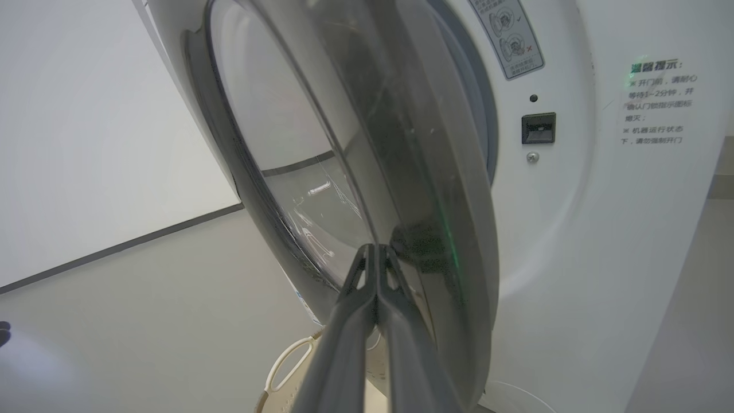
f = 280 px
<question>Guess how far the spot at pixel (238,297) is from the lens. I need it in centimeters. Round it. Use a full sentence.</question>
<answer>From where the picture was taken, the spot at pixel (238,297) is about 84 cm away.</answer>
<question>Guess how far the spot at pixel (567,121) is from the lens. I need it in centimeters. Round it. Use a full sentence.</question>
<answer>From where the picture was taken, the spot at pixel (567,121) is about 16 cm away.</answer>
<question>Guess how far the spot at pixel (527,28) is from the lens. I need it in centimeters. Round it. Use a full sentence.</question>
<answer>From where the picture was taken, the spot at pixel (527,28) is about 15 cm away.</answer>
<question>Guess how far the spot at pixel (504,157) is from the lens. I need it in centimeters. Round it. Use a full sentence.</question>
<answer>From where the picture was taken, the spot at pixel (504,157) is about 20 cm away.</answer>
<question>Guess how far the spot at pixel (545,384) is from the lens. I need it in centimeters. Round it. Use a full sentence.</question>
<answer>From where the picture was taken, the spot at pixel (545,384) is about 28 cm away.</answer>
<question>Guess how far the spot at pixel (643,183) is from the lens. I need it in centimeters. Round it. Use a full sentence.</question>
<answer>From where the picture was taken, the spot at pixel (643,183) is about 15 cm away.</answer>
